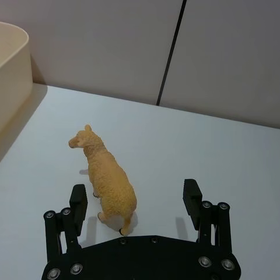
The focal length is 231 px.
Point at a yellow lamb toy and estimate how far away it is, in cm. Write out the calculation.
Pixel: (108, 182)
Edges: (92, 185), (125, 172)
Size in the image = sqrt((125 - 92)^2 + (185 - 172)^2) = 35 px
Actual size: about 3.0 cm
Distance = focal length * actual size / size in the image = 231 * 3.0 / 35 = 19.8 cm
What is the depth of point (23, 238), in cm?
19.6
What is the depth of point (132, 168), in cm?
26.3
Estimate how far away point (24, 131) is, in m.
0.276
